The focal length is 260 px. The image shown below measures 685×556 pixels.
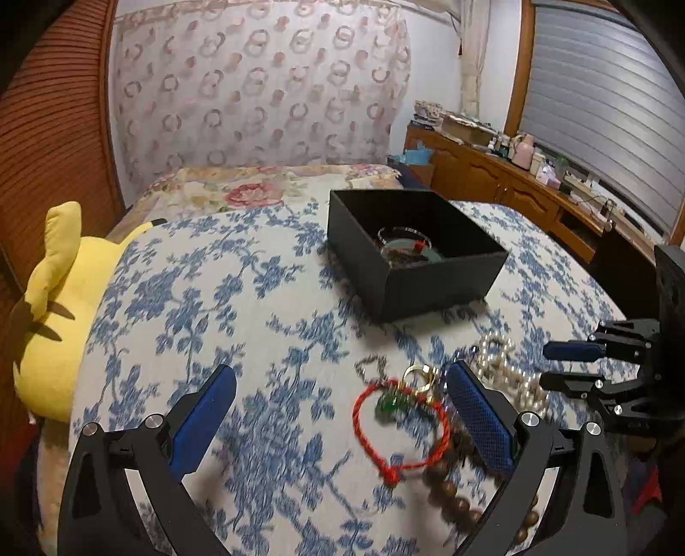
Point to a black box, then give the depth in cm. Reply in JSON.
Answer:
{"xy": [433, 280], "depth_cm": 18.2}

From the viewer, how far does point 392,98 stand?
5.539 feet

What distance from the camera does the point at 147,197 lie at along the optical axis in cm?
88.0

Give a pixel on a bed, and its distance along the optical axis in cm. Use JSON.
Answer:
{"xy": [257, 188], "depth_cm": 105.8}

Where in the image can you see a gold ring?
(420,377)

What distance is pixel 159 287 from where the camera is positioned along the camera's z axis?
0.662 ft

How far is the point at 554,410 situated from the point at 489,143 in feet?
6.35

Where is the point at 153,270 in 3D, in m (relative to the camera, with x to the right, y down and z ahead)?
(-0.193, -0.022, 0.219)

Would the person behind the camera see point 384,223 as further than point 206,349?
Yes

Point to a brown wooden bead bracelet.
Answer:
(454,492)

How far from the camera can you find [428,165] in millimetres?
1729

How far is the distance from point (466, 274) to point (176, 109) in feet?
6.91

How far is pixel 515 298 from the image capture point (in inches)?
9.52

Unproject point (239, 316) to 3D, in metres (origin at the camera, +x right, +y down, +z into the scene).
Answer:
(-0.079, 0.020, 0.191)

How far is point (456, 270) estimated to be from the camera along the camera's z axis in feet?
0.60

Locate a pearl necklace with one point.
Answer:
(510,372)

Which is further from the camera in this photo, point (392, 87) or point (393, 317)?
point (392, 87)

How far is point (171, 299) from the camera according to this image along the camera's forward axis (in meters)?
0.19

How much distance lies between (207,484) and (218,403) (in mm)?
67

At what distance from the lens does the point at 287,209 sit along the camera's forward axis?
1.059 feet

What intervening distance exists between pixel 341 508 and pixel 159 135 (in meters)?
2.21

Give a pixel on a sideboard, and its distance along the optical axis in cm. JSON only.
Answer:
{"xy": [514, 188], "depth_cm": 118.1}

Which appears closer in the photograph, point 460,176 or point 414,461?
point 414,461
